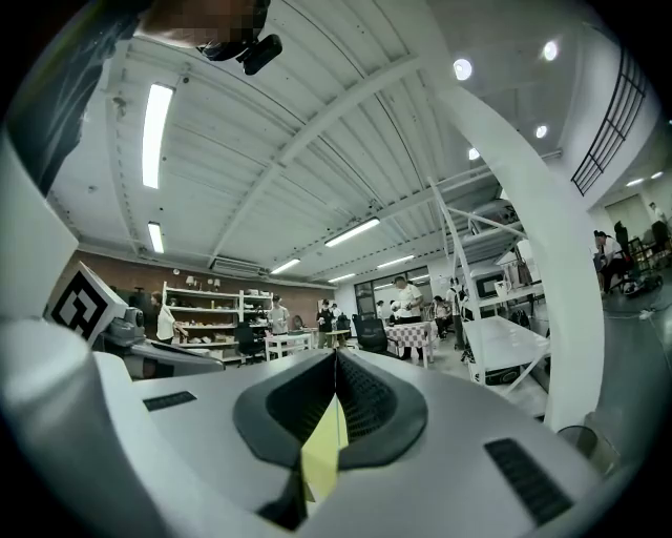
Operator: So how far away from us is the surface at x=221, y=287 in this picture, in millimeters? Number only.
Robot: 4075
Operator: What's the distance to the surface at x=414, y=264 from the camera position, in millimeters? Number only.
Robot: 5073
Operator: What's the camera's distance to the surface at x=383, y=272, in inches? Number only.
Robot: 196.3
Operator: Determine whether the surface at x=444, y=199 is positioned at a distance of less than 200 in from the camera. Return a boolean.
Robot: True
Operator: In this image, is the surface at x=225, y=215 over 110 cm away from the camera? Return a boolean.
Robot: True
